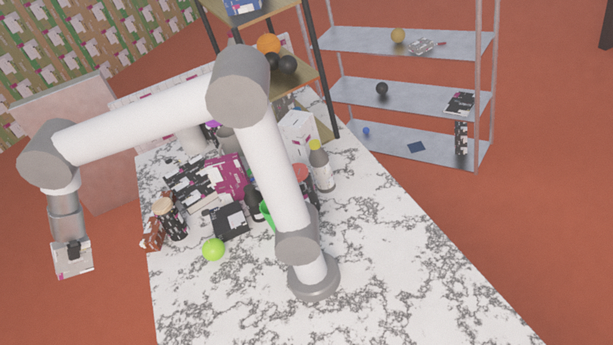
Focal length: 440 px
### How far back from the lens is the spot at (183, 215)?
About 1.31 m from the camera.

### From where this photo was taken, how far away is the bottle at pixel (253, 202)?
Looks like 1.16 m.

### Next, the distance between the spot at (191, 265) and the book at pixel (191, 185).
My estimate is 0.30 m.

### Which one is closer up, the ball at pixel (272, 59) or the spot at (120, 300)?
The ball at pixel (272, 59), I think.

### As seen in the photo, which lies farther from the camera: the spot at (191, 265) or the book at pixel (191, 185)?
I'd go with the book at pixel (191, 185).

